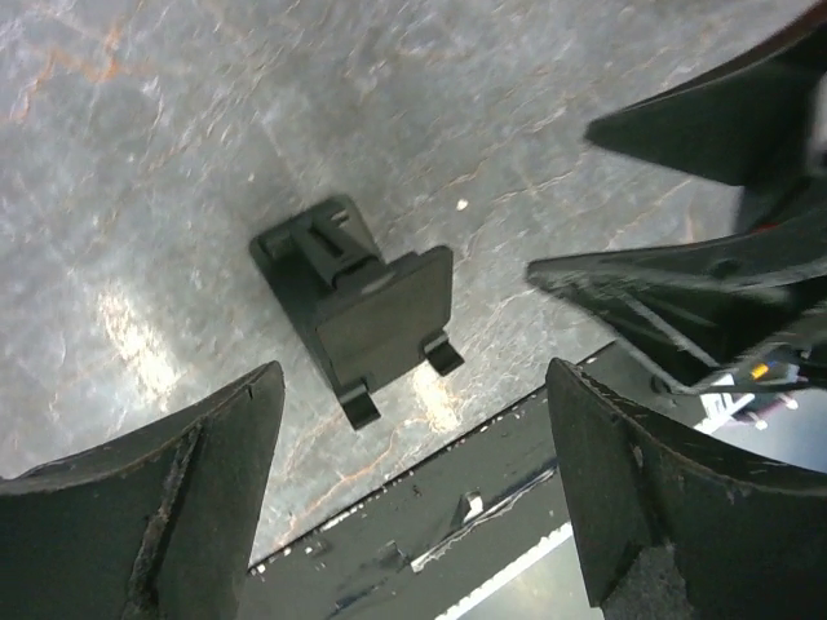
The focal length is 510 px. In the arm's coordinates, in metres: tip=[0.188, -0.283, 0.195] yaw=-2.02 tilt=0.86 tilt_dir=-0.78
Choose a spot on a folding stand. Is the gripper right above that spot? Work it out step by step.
Folding stand: pixel (368, 311)
Spot straight below the gripper: (357, 343)
Gap right in the image ≈ 0.002 m
Gap up in the image ≈ 0.014 m
Image right, in the arm's axes = (cos(yaw), sin(yaw)) = (cos(-2.02), sin(-2.02)) = (-0.434, -0.901)
Image up, in the arm's axes = (-sin(yaw), cos(yaw)) = (0.901, -0.434)
Move = gap right × image right + gap up × image up = 0.002 × (-0.434, -0.901) + 0.014 × (0.901, -0.434) = (0.012, -0.008) m
Goal = tip + move = (0.188, -0.283) + (0.012, -0.008) = (0.200, -0.291) m
Length of the move = √(0.012² + (-0.008)²) = 0.014 m
Lined up (within 0.02 m)? 0.014 < 0.02, so yes
